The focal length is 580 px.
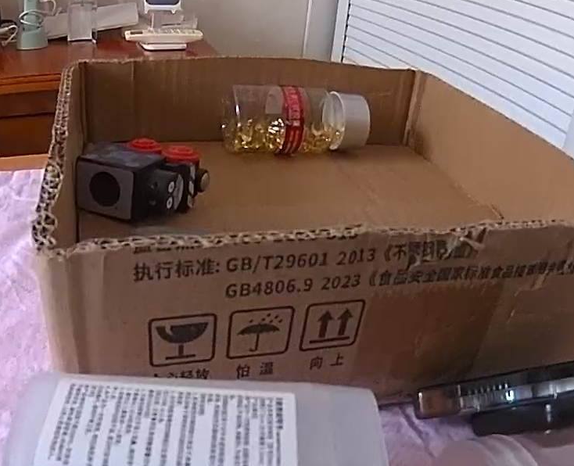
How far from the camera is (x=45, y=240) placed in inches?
5.84

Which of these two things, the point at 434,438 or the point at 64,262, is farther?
the point at 434,438

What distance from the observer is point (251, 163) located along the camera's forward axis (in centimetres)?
37.2

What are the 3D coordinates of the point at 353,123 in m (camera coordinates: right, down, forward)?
(0.045, -0.073, 0.384)

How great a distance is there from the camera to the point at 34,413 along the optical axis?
100mm

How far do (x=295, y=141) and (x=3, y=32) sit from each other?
0.818 m

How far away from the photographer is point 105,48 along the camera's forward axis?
95.2 cm

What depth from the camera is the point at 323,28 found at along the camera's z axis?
51.83 inches

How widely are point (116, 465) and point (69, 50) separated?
0.984 metres

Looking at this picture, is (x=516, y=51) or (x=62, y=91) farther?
(x=516, y=51)

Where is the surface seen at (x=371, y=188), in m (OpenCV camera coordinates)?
(0.052, -0.029, 0.361)

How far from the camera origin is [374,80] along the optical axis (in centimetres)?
42.0

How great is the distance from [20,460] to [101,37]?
1.065 metres

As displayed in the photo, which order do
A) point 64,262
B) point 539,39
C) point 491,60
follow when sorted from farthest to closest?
point 491,60
point 539,39
point 64,262

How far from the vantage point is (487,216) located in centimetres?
34.7

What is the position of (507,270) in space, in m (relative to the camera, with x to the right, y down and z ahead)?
(0.079, 0.011, 0.198)

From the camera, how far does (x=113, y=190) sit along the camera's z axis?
0.276 m

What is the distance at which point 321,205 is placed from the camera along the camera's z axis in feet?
1.087

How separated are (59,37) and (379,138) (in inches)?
31.87

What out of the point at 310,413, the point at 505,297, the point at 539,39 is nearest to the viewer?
the point at 310,413

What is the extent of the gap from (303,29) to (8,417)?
1277 mm

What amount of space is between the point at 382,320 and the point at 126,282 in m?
0.086

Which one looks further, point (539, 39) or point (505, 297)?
point (539, 39)
